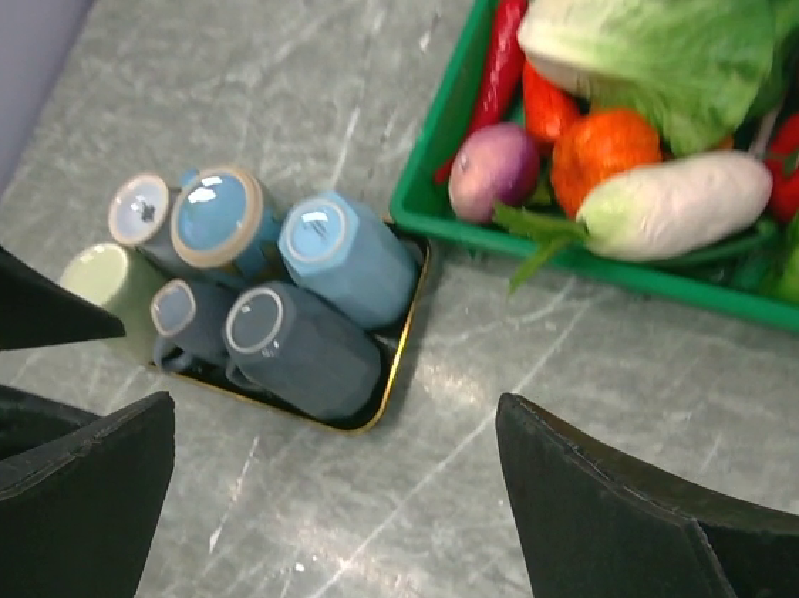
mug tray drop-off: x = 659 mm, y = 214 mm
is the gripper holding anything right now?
No, nothing is between the jaws.
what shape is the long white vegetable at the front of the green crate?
It's elongated and roughly cylindrical with rounded ends.
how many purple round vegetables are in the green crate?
just one
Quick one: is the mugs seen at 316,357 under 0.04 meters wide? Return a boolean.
False
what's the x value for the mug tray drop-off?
659 mm
